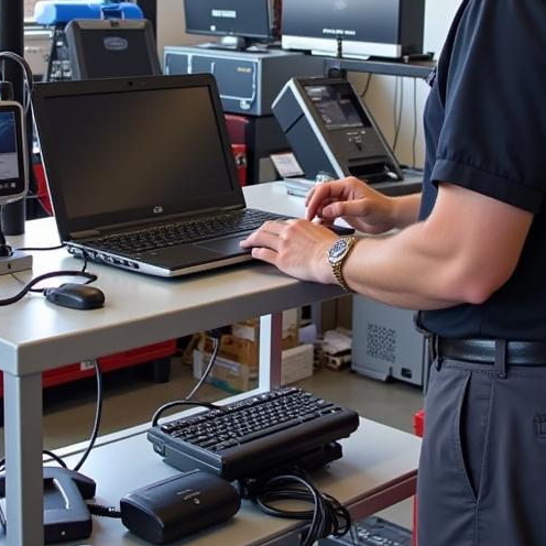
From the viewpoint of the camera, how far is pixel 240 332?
13.8ft

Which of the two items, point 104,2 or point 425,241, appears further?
point 104,2

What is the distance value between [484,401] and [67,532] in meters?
0.73

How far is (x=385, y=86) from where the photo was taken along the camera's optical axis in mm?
5704

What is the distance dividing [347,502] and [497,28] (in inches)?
38.9

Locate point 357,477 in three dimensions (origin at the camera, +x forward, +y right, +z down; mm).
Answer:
(2260, 153, 371)

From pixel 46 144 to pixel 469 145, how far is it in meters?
0.72

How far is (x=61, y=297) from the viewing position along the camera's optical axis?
1.68m

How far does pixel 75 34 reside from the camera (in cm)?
227

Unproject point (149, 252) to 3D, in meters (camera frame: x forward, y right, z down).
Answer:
(1.86, -0.19, -0.03)

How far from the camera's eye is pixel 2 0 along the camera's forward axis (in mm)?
2060

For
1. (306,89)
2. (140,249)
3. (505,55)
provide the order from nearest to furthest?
(505,55) < (140,249) < (306,89)

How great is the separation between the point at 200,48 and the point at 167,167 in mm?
2911

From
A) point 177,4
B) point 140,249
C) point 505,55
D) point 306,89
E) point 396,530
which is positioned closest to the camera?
point 505,55

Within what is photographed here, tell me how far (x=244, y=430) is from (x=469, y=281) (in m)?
0.79

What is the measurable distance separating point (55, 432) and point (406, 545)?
48.2 inches

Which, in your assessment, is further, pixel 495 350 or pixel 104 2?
pixel 104 2

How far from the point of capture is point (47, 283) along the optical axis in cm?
180

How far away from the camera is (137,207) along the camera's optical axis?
2.00 meters

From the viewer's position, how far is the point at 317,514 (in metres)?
2.03

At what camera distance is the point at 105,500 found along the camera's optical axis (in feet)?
6.89

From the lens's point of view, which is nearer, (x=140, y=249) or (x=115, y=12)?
(x=140, y=249)

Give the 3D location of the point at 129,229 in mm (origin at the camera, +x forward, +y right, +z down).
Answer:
(1974, -232, -70)
